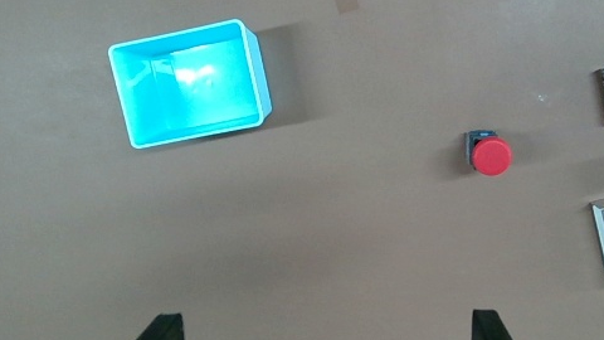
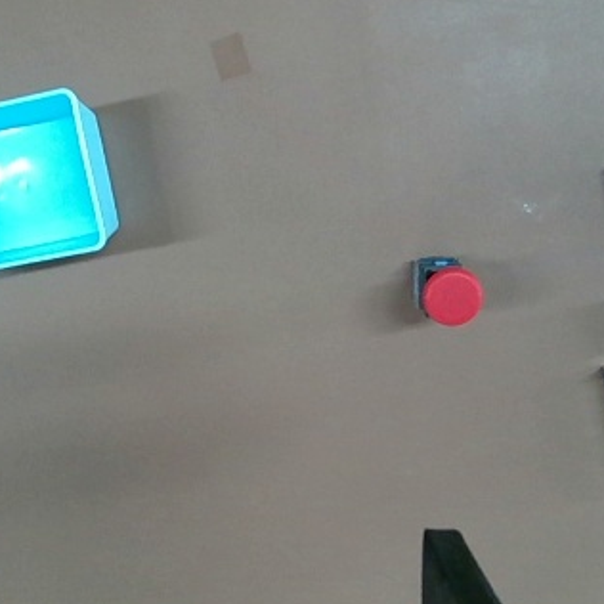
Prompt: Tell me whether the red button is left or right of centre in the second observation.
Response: Right.

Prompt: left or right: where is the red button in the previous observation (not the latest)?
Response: Right.

